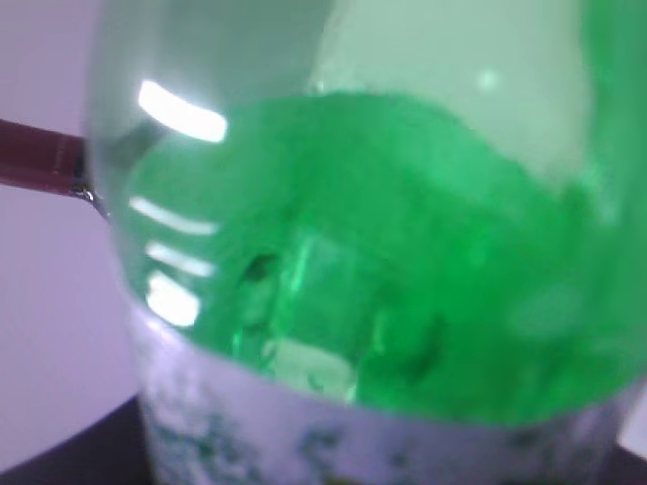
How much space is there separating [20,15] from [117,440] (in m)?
0.370

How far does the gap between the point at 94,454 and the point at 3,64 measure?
0.373m

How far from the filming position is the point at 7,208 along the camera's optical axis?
0.402m

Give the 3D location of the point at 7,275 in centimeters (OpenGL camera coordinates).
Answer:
(-27.1, -4.0, -42.6)

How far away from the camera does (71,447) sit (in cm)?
6.9

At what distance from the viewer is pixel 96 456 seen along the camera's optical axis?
0.220 ft

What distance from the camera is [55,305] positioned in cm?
44.4

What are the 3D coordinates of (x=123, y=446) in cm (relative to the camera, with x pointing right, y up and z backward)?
(-2.8, -3.0, -7.0)

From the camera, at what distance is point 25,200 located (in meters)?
0.403

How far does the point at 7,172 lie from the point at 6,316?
0.905ft

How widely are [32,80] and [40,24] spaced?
3.9 centimetres

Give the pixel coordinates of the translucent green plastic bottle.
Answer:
[403,263]

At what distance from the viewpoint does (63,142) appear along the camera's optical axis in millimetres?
232

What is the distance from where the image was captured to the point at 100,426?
75mm

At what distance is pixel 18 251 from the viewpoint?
419 mm
